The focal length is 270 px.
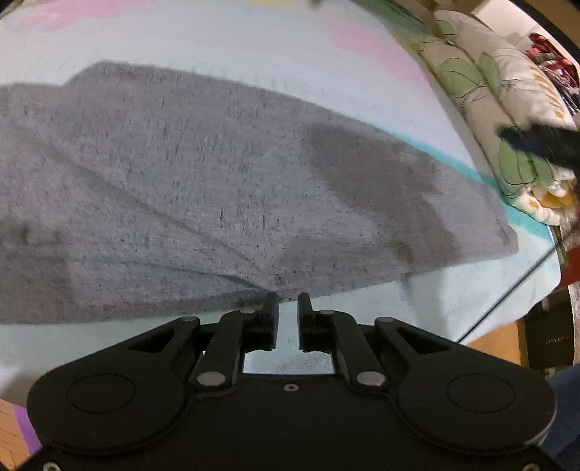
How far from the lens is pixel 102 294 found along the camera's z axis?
0.471 feet

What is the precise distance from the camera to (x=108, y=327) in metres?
0.139

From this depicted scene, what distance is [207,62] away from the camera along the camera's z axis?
0.859ft

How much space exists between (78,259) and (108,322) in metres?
0.048

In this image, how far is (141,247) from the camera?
0.164 metres

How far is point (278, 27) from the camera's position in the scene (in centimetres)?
36.5

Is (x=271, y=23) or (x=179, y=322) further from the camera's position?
(x=271, y=23)

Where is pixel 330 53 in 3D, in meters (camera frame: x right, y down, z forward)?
(0.065, -0.324, 0.389)

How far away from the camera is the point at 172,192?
0.184 m

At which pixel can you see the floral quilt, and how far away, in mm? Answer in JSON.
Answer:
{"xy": [500, 109], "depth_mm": 455}

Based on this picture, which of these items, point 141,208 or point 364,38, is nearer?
point 141,208

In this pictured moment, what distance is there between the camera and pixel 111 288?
0.486 ft

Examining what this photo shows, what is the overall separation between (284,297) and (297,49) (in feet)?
1.253

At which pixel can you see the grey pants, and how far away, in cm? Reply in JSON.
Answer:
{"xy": [203, 196], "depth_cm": 19.3}

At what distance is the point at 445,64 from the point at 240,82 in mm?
662

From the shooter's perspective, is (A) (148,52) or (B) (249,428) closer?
(B) (249,428)

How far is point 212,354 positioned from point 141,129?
0.206m

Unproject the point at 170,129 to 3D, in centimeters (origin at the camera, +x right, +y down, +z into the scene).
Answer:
(-10.5, -9.4, 20.1)

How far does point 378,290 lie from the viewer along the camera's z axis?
22.5 centimetres
